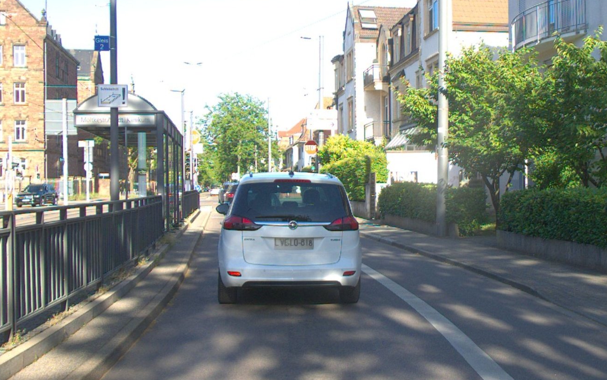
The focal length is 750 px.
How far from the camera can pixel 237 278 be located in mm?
8782

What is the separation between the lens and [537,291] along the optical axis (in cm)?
1050

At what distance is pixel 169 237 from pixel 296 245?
25.4ft

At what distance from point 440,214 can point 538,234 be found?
18.7 feet

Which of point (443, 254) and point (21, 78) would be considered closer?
point (443, 254)

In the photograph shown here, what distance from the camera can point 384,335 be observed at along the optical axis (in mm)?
7678

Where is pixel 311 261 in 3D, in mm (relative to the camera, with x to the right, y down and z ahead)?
(95, 799, 8812)

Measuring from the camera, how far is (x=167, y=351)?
6999 mm

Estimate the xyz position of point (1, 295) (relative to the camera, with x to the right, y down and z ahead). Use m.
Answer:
(-2.22, 0.74, 5.73)

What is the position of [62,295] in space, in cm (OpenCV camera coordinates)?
(-222, 93, 716)

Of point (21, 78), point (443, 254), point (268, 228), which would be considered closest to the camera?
point (268, 228)

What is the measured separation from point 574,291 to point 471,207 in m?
9.38

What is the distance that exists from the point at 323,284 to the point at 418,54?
114ft

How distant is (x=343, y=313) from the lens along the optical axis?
8.86 m

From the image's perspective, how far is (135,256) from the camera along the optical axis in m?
11.3

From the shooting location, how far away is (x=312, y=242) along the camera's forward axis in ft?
29.1

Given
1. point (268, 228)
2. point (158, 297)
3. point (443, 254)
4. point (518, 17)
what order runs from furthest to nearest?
point (518, 17) > point (443, 254) > point (158, 297) > point (268, 228)

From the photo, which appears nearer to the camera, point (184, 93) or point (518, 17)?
point (518, 17)

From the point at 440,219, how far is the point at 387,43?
3113cm

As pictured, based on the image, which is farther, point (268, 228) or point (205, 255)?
point (205, 255)

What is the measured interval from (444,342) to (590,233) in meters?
6.25

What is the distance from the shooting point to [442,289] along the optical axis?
10.9 metres

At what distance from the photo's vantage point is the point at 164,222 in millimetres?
16393
